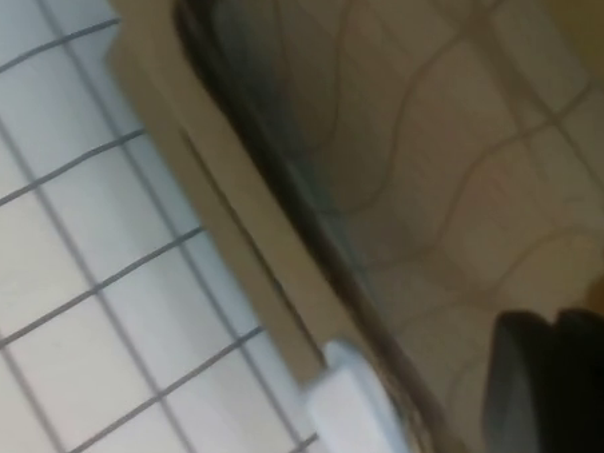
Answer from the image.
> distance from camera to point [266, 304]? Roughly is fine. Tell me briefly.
Approximately 13 inches.
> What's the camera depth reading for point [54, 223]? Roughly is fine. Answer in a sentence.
It's roughly 13 inches from the lens.
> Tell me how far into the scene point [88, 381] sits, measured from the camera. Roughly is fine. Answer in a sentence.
It's about 12 inches away.
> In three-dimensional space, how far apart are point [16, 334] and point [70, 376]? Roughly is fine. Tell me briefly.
Best guess: 1 inch.
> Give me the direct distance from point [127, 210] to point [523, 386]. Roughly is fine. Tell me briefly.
Just about 10 inches.
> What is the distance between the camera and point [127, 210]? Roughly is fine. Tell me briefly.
Somewhere near 13 inches.
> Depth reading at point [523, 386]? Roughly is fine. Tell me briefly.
Roughly 4 inches.
